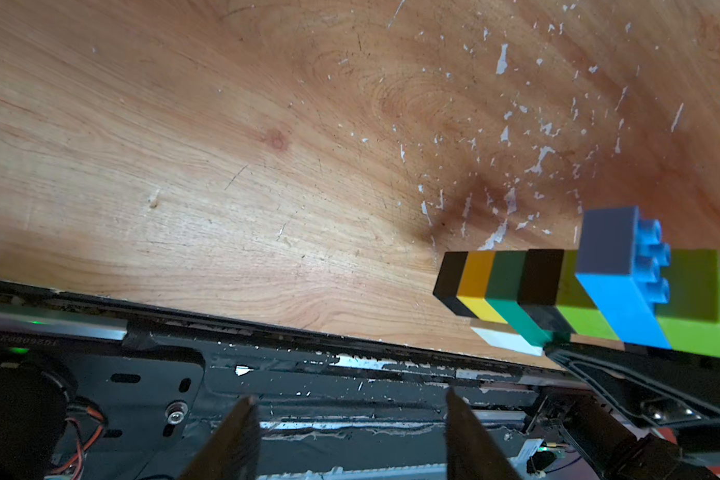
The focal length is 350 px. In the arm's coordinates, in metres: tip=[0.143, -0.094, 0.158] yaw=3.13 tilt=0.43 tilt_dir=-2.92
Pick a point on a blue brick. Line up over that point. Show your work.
Blue brick: pixel (625, 254)
Spot straight below the gripper: (251, 220)
Offset right in the image ≈ 0.131 m
Offset up in the image ≈ 0.015 m (measured in the arm's xy plane; from this camera angle, the point appears below the landing spot)
Image right, in the arm's axes = (cos(yaw), sin(yaw)) = (cos(3.13), sin(3.13)) = (-1.000, 0.012)
Image up, in the arm's axes = (-sin(yaw), cos(yaw)) = (-0.012, -1.000)
Move = offset right · image right + offset up · image up = 0.131 · (-1.000, 0.012) + 0.015 · (-0.012, -1.000) = (-0.131, -0.013) m
Target = tip + move = (0.143, -0.094) + (-0.131, -0.013) = (0.012, -0.107) m
Distance to move = √((-0.131)² + (-0.013)²) = 0.132 m
Lined up to begin with (within 0.02 m)? 0.132 ≥ 0.02, so no
